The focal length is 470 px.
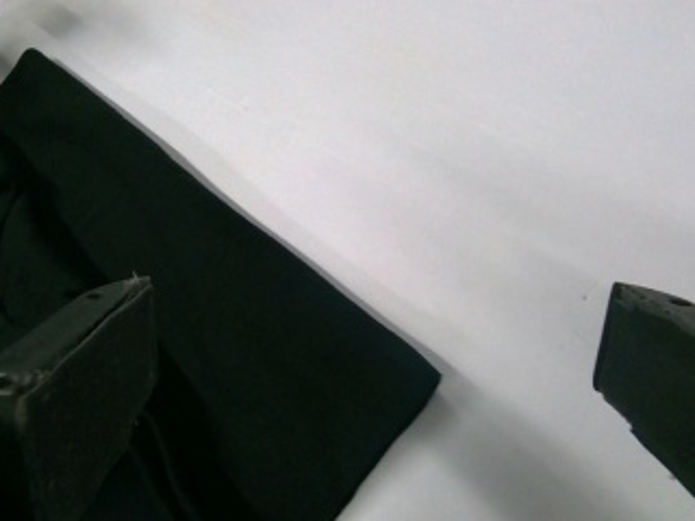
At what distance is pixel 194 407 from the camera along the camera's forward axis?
0.17 metres

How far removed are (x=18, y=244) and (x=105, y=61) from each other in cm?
15.6

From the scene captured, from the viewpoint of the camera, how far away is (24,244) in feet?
0.73

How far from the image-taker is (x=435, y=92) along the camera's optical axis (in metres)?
0.22

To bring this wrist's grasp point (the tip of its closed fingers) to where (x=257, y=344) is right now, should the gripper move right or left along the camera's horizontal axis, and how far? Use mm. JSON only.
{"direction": "left", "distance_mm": 39}

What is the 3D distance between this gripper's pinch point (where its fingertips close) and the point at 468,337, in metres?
0.07

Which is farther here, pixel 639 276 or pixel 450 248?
pixel 450 248

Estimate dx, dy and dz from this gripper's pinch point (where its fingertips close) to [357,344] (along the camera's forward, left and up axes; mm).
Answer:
(56, 1, -23)

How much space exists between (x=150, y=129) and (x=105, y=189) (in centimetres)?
4.6

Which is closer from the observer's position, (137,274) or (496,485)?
(496,485)

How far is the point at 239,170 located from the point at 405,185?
0.08 m

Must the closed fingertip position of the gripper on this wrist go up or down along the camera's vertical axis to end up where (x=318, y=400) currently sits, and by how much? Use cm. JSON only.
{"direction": "down", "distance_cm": 4.2}

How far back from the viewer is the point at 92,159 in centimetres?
26.2

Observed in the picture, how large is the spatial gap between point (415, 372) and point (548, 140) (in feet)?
0.36

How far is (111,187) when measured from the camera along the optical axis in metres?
0.25

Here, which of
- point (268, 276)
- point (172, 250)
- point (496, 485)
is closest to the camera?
point (496, 485)

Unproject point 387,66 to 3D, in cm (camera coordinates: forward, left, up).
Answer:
(23.7, -2.0, 9.7)

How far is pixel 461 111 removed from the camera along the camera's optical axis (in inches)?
8.34

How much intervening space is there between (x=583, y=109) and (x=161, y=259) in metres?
0.19

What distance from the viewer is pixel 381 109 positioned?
0.23 metres

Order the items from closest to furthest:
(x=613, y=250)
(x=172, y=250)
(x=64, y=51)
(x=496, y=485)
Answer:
1. (x=496, y=485)
2. (x=613, y=250)
3. (x=172, y=250)
4. (x=64, y=51)

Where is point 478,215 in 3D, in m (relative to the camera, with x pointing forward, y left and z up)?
(0.186, -0.051, 0.017)

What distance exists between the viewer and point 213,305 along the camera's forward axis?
193mm

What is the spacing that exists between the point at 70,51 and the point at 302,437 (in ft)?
1.09

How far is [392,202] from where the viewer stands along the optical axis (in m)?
0.20

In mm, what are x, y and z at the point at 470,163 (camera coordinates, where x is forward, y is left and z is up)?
(198, -51, 40)

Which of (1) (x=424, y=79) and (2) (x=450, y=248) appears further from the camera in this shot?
(1) (x=424, y=79)
